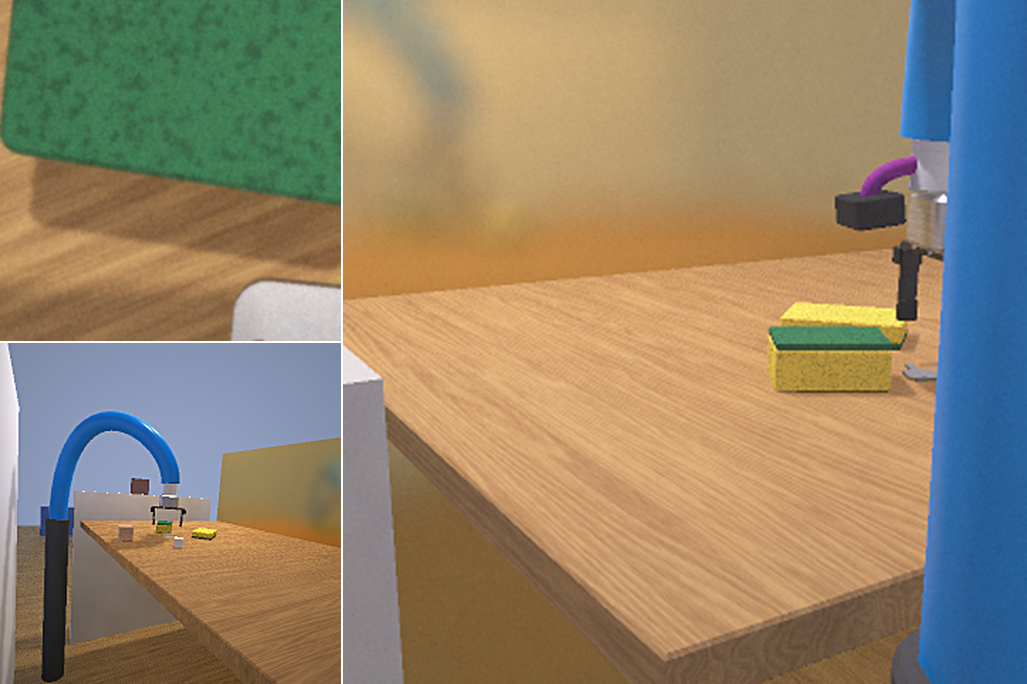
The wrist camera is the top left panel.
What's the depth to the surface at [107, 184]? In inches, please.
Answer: 5.1 in
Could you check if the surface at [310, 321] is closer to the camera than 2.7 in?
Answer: nope
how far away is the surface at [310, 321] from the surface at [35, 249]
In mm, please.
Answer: 55 mm
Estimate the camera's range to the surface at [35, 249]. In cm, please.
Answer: 13.4 cm
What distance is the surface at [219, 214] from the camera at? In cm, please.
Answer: 12.7 cm
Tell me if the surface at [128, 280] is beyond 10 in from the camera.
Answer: nope
